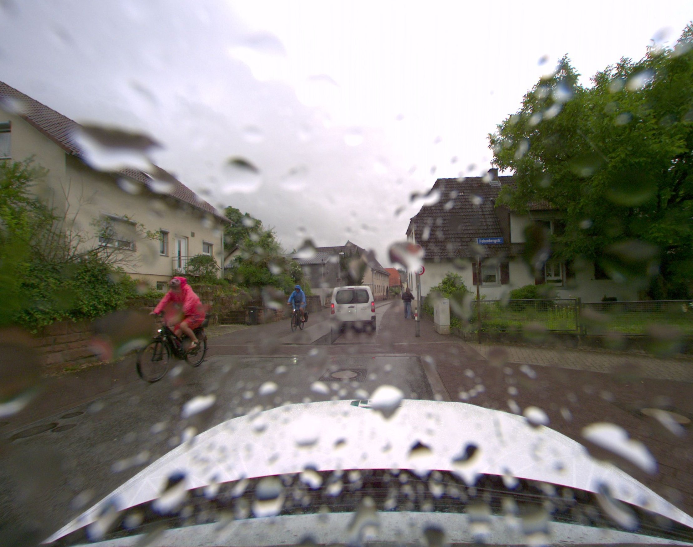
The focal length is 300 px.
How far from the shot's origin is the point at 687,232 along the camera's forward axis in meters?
9.42

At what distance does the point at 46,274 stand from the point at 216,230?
15.4 metres

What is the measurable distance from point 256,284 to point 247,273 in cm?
99

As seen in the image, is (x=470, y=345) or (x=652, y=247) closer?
(x=470, y=345)

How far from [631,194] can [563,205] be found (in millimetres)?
3531

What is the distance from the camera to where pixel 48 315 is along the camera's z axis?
19.7 ft

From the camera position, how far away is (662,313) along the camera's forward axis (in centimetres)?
1195

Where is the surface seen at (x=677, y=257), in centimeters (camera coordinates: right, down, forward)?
(1501, -73, 1254)

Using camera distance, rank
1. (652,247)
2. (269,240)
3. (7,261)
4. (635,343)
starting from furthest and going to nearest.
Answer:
(269,240) → (652,247) → (635,343) → (7,261)

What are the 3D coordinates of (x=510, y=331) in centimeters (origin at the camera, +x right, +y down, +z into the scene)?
(428, 150, 751)

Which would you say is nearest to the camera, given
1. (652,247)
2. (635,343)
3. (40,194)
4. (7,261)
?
(7,261)

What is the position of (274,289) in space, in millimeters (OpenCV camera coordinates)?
(-4472, 1052, 19828)

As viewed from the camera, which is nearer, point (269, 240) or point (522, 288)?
point (522, 288)

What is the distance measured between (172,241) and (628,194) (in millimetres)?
20476

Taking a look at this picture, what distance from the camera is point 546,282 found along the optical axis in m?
16.2

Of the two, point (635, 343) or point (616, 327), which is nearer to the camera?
point (635, 343)

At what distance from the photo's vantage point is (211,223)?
2053 cm

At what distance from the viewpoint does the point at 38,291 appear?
19.2 ft

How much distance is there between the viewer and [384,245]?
32.2 ft

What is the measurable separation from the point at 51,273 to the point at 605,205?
1824 centimetres

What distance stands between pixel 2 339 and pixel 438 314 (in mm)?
9467

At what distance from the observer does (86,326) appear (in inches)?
270

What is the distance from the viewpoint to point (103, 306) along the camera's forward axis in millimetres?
7157
